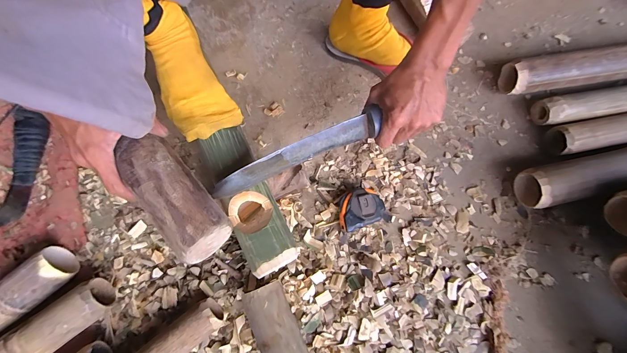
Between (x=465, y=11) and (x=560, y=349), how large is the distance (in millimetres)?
459

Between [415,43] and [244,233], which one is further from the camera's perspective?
[244,233]

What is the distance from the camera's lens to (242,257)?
0.427 metres

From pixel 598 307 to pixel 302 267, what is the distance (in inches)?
16.66

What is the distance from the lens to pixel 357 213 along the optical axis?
427mm

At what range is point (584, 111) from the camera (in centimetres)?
44.5

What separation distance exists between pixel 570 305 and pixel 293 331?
394 millimetres

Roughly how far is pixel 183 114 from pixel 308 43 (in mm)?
288

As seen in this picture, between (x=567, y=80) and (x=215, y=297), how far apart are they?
640 mm

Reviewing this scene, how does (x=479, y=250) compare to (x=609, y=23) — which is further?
(x=609, y=23)

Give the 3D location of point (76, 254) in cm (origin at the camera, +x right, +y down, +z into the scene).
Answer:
(-35.9, 11.8, 43.0)

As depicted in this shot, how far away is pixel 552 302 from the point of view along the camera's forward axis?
40.7 centimetres

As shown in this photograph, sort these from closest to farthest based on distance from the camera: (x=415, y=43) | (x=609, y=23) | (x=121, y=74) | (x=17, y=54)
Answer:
(x=17, y=54) → (x=121, y=74) → (x=415, y=43) → (x=609, y=23)

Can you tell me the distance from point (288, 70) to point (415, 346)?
0.492 metres

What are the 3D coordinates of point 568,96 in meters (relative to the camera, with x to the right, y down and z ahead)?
(0.402, -0.126, 0.448)

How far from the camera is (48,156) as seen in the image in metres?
0.477

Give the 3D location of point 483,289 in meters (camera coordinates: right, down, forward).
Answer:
(0.248, 0.164, 0.414)

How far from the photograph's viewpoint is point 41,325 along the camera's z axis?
14.05 inches

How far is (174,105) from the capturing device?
0.393m

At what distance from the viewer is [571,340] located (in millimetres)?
395

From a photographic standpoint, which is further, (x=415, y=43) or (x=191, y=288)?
(x=191, y=288)

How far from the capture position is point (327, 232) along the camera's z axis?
0.451 metres

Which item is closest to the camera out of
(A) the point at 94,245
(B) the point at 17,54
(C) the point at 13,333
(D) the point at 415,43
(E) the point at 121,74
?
(B) the point at 17,54
